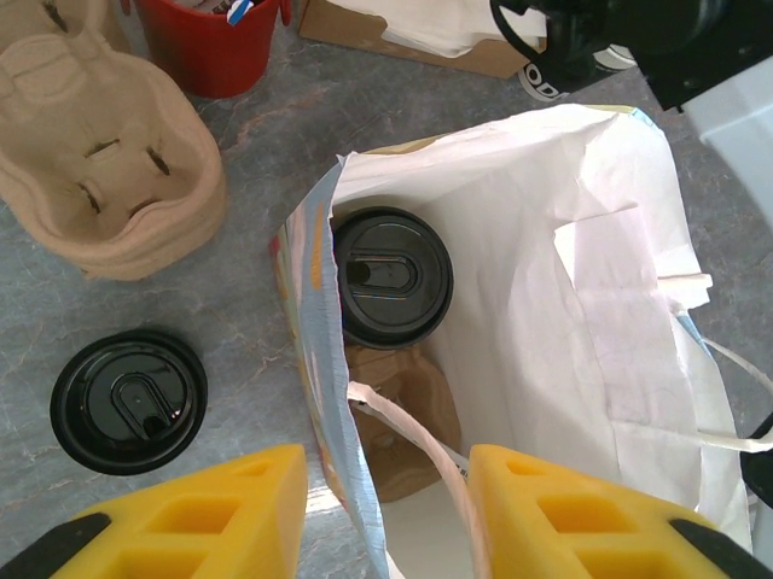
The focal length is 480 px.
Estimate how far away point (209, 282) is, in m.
0.370
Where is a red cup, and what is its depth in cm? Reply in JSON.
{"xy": [213, 41], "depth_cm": 29.2}
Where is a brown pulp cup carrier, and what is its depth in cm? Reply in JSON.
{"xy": [102, 157], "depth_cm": 28.4}
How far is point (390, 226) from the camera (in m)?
0.285
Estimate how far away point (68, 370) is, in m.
0.292
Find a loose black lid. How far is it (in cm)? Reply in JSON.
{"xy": [128, 399], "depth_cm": 31.4}
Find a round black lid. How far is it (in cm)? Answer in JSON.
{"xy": [388, 278], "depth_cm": 28.4}
